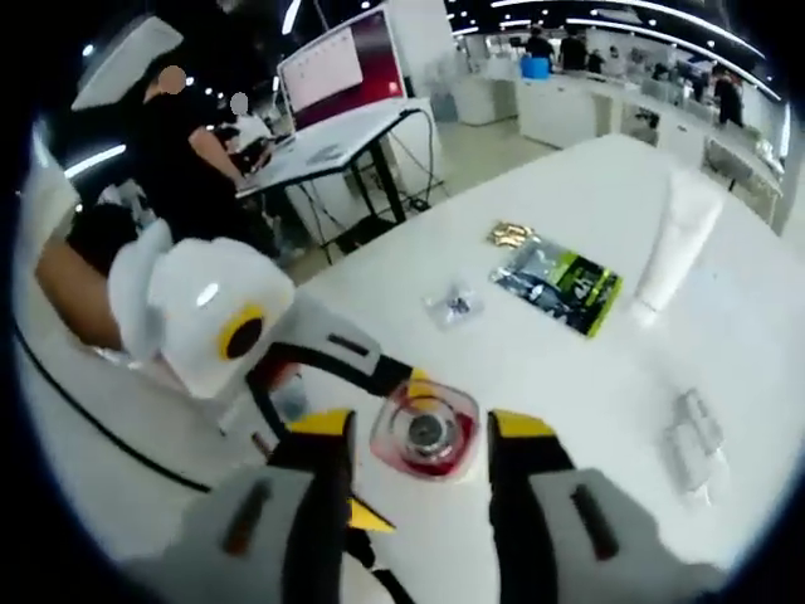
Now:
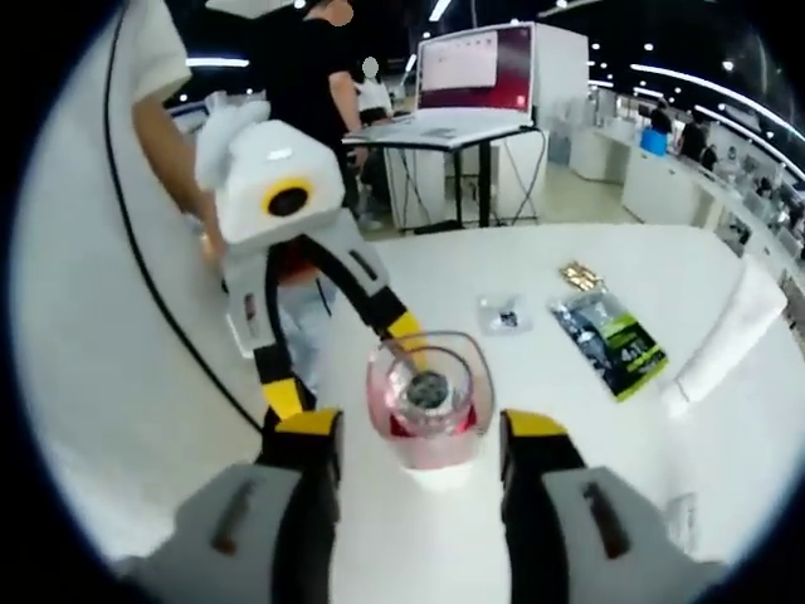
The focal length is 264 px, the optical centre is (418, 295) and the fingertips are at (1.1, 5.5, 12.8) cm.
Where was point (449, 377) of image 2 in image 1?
[439, 416]
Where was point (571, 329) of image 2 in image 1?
[520, 291]
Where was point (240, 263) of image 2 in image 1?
[228, 409]
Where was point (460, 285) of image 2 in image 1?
[403, 292]
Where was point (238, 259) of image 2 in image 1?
[223, 407]
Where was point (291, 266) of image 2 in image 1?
[271, 372]
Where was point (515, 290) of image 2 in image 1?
[454, 275]
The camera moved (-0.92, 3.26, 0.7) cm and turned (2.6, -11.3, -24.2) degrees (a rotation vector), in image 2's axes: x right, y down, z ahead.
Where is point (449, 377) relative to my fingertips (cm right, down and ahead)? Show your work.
Same point in image 1: (439, 416)
Lens distortion: too large to triangulate
Depth by eye ~ 11.2 cm
Right of the camera = (x - centre x) * depth / focal length = (449 - 418) * 11.2 / 264 = 1.3 cm
Down from the camera = (y - centre y) * depth / focal length = (377 - 295) * 11.2 / 264 = 3.5 cm
From the fingertips = (right, down, depth) - fingertips = (1.3, 3.5, 11.2) - (1.1, 5.5, 12.8) = (0.2, -2.0, -1.6) cm
Is that point where the fingertips would close? no
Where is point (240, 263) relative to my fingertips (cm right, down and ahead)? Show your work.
Same point in image 1: (228, 409)
Lens distortion: too large to triangulate
Depth by eye ~ 13.4 cm
Right of the camera ~ -10.9 cm
Down from the camera ~ -2.0 cm
From the fingertips = (right, down, depth) - fingertips = (-10.9, -2.0, 13.4) - (1.1, 5.5, 12.8) = (-12.0, -7.5, 0.6) cm
Is that point where the fingertips would close? no
